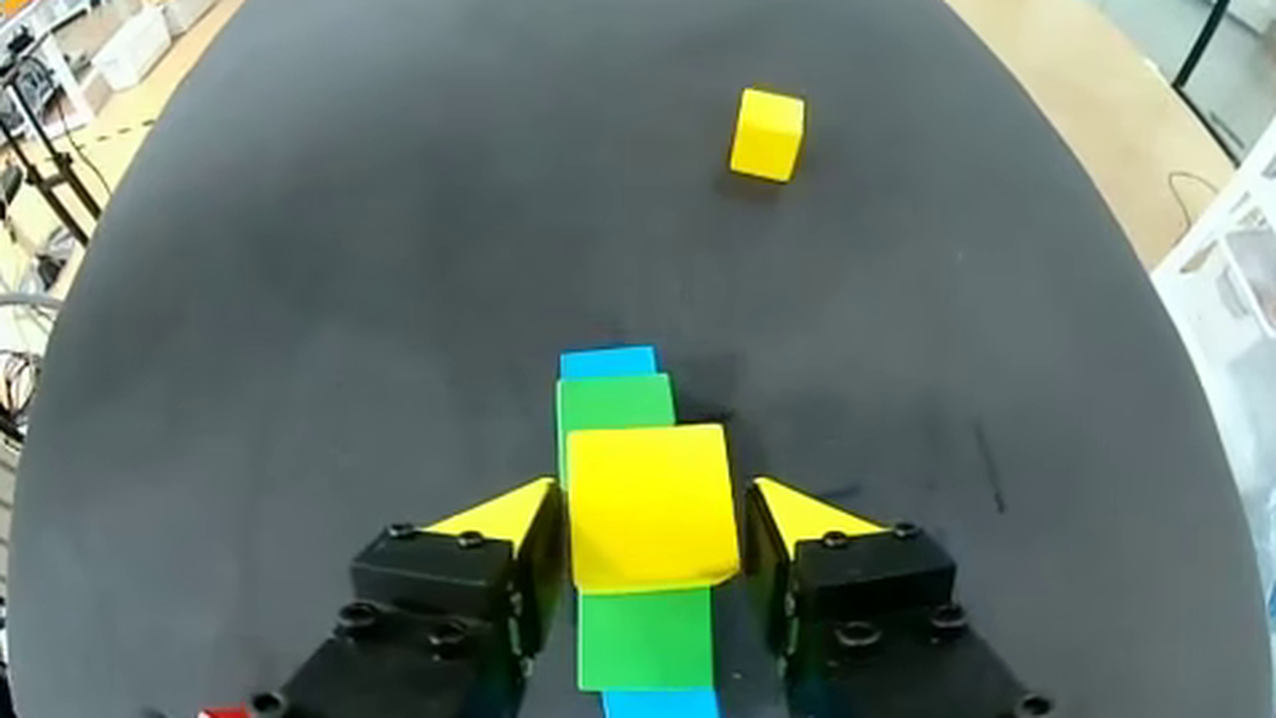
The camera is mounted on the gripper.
As the camera sees it, how much left or right, up or down, and forward or back does the yellow cube at 772,121 need to travel to get to the green cube at 642,641?
(a) right 5.4 cm, down 15.4 cm, back 14.8 cm (b) left 5.4 cm, up 15.4 cm, back 14.8 cm (c) right 5.4 cm, up 15.4 cm, back 14.8 cm (d) left 5.4 cm, down 15.4 cm, back 14.8 cm
d
Does the yellow cube at 772,121 have a width smaller than 1 cm?
(a) Yes (b) No
b
